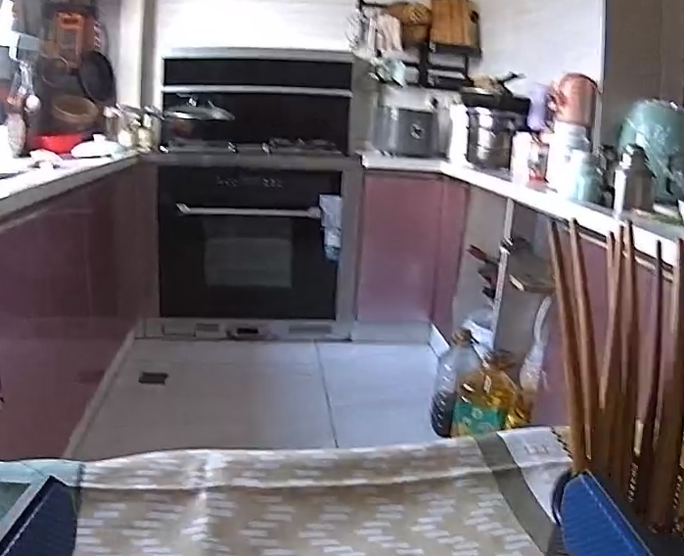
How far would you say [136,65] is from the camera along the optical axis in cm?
261.8

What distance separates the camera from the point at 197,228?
7.809 feet

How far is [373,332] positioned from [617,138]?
1317 millimetres

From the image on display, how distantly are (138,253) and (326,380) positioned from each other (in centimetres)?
92.2

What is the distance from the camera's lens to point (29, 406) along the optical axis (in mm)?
1218

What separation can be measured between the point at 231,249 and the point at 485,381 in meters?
1.20

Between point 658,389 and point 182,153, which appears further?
point 182,153

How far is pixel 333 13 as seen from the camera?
8.935ft

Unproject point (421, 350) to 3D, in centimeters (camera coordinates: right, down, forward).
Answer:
(33.8, 30.8, 254.0)

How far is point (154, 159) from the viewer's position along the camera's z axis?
2274 millimetres

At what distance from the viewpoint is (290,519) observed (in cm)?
33.9

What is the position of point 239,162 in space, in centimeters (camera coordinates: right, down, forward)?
(-40.2, -45.5, 232.6)

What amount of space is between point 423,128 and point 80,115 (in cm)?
153.5

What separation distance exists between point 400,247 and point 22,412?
170.0 cm

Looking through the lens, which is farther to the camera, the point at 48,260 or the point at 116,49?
the point at 116,49

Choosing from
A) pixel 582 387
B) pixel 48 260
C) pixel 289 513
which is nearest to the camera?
pixel 582 387

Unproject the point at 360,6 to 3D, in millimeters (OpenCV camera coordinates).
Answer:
(99, -1317, 2717)

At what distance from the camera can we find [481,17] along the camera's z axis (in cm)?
276.6

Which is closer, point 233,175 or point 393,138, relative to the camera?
point 233,175

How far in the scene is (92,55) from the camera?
99.65 inches

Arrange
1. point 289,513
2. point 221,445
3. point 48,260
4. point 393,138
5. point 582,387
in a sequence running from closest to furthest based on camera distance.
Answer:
point 582,387 < point 289,513 < point 48,260 < point 221,445 < point 393,138

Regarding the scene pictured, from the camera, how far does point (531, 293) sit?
1.74 meters

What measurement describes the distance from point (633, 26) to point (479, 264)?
1.00 metres
